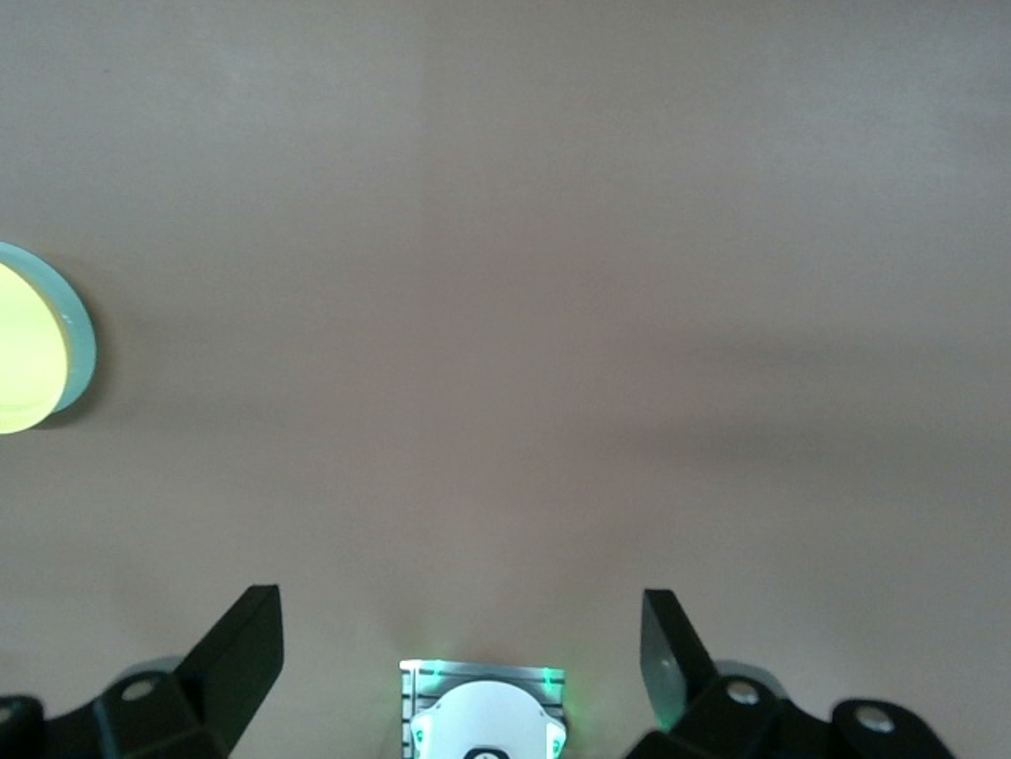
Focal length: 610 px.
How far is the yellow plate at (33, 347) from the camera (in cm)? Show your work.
Physical size ≈ 13.4 cm
Edges: (34, 290), (34, 424)
Size in pixels = 424 - 290 = 134 px
Depth = focal length * physical size / size in pixels = 610 * 13.4 / 134 = 61.0 cm
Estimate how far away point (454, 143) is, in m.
0.543
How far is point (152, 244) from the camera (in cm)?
58.0
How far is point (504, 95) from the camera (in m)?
0.530
